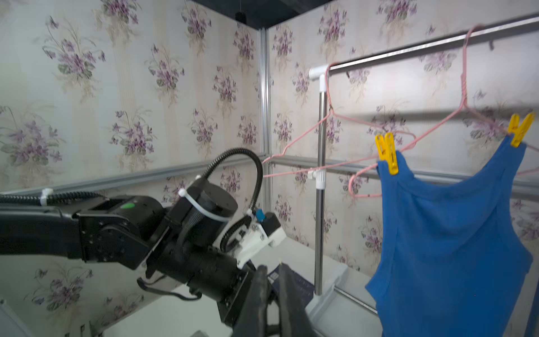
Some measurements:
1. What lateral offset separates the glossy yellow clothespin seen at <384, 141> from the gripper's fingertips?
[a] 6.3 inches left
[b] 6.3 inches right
b
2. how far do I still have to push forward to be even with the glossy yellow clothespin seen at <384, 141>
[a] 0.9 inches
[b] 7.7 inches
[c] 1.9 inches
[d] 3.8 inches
b
